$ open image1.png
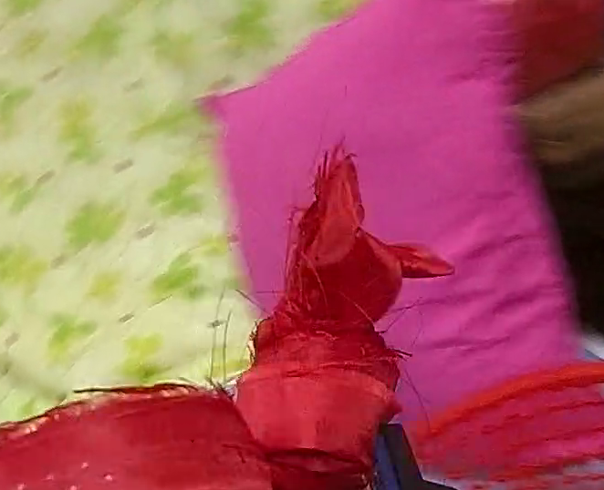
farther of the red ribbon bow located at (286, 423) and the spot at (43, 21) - the spot at (43, 21)
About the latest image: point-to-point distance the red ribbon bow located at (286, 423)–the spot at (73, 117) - 112.2 cm
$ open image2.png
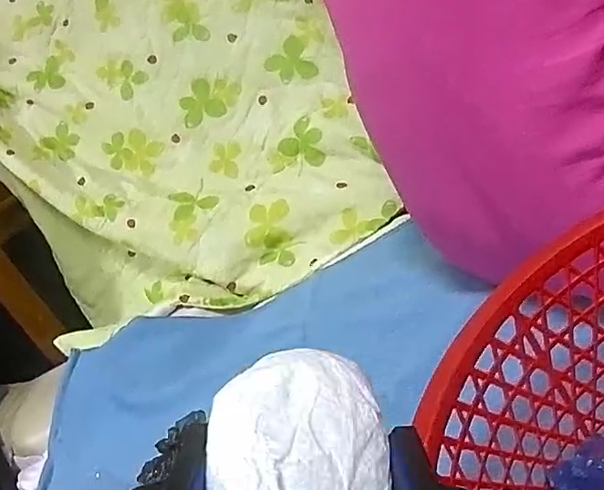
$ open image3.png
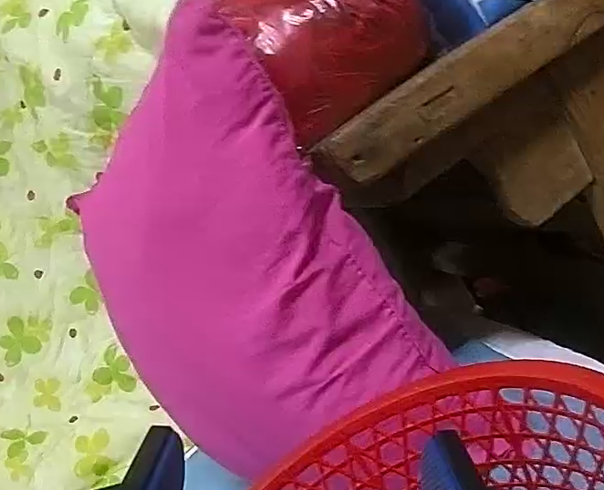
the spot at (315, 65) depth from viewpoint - 38.9 cm
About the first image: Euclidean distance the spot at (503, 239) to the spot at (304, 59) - 21.0 cm
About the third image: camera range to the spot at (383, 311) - 33.8 cm
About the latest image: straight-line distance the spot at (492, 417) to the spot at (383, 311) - 10.7 cm
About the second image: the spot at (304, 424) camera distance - 10.0 cm
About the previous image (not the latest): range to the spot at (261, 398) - 10.6 cm
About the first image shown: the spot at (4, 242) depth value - 107.7 cm
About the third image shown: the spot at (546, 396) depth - 22.9 cm
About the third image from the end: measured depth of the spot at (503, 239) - 31.6 cm
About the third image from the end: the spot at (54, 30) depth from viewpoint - 105.5 cm
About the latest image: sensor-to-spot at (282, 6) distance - 39.8 cm
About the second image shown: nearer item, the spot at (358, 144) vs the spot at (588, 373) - the spot at (588, 373)
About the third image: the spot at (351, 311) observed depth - 33.2 cm
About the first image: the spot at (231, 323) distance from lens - 98.4 cm
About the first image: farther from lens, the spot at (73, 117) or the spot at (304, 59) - the spot at (73, 117)
